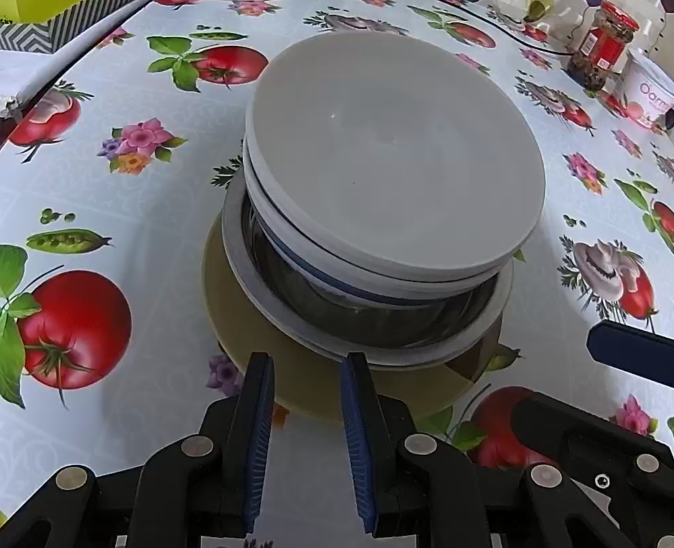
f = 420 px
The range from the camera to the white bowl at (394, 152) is 15 cm.
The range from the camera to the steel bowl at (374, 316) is 15 cm.
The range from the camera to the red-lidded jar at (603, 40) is 42 cm.
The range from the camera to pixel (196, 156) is 25 cm.
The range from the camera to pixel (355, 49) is 15 cm.
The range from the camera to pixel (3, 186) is 21 cm.
